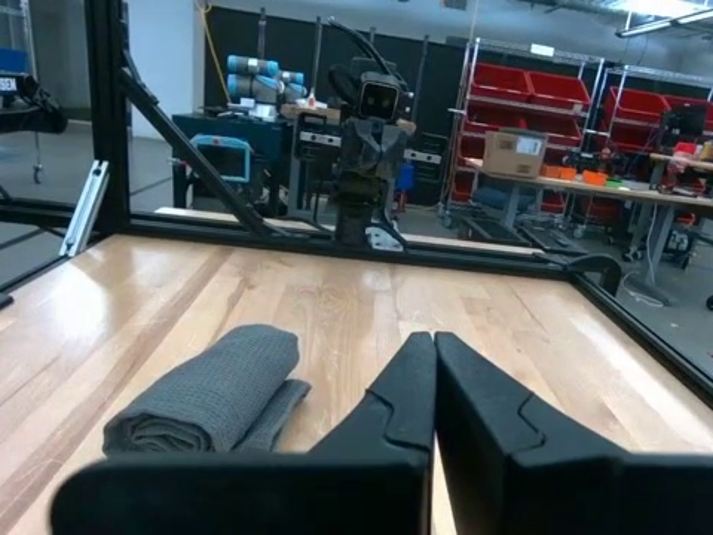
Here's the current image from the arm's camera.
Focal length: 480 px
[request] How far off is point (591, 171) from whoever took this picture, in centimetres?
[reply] 300.0
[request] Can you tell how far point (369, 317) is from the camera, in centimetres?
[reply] 55.8
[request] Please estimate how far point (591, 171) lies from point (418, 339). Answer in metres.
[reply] 3.324
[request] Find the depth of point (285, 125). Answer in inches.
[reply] 96.3
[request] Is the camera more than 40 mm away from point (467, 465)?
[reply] yep
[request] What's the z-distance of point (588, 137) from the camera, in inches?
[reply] 144.1
